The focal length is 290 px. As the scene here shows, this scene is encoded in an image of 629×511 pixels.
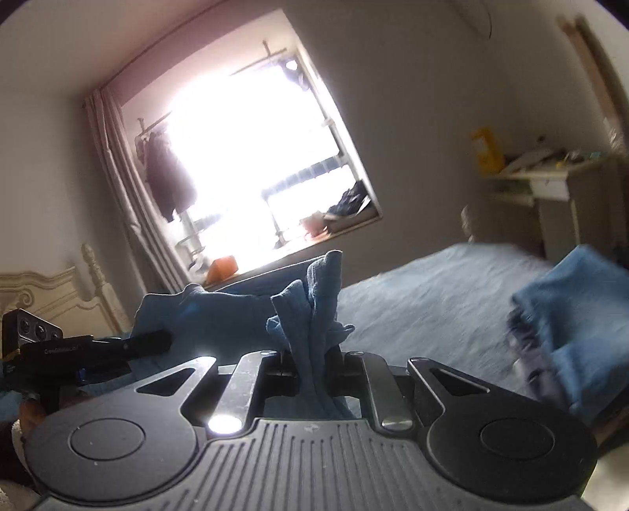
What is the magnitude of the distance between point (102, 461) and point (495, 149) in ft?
5.998

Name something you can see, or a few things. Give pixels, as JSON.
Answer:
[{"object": "bright window", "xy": [252, 165]}, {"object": "blue garment", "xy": [315, 311]}, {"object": "cream headboard", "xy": [59, 291]}]

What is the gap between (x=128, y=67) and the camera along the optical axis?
1.639 meters

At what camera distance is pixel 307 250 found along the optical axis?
1.927 meters

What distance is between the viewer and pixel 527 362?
0.306 m

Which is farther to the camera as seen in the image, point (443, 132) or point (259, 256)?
point (259, 256)

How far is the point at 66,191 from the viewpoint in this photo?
56.11 inches

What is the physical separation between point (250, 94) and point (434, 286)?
7.467 ft

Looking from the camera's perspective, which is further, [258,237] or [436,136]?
[258,237]

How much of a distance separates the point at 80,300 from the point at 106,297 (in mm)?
193

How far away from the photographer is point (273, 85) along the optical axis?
2.158 meters

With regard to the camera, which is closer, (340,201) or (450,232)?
(450,232)

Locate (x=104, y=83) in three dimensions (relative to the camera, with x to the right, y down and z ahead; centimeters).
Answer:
(-175.3, -157.9, 162.1)

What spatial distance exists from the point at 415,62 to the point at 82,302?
253.2 cm

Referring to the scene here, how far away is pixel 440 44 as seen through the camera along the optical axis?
4.450 feet

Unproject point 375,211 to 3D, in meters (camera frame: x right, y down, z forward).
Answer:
(0.419, -0.400, 1.919)

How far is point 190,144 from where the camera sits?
7.993 feet

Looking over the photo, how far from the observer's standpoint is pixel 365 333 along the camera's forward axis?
0.805m
